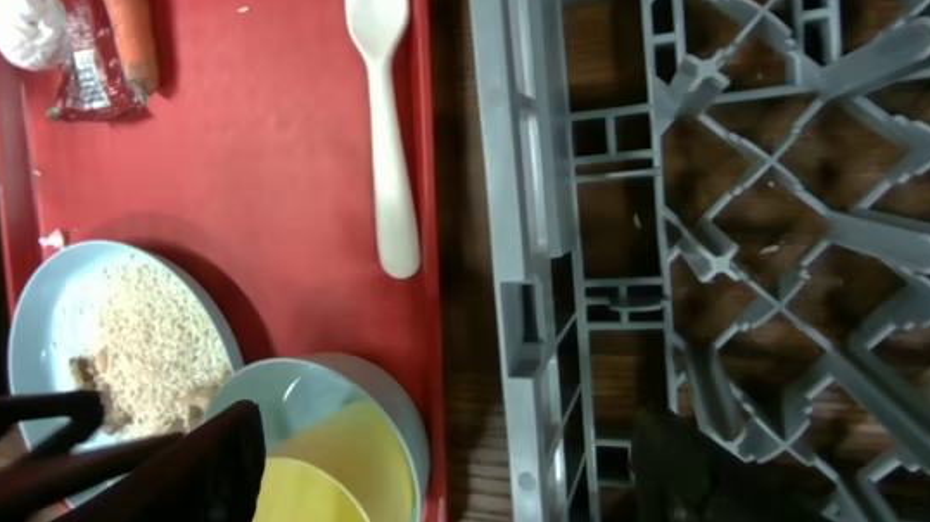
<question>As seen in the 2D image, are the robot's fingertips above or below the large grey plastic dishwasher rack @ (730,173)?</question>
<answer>below</answer>
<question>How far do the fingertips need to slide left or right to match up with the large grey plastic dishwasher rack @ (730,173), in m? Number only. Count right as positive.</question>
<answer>0.115</answer>
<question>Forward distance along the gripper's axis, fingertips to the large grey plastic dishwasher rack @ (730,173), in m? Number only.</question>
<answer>0.145</answer>
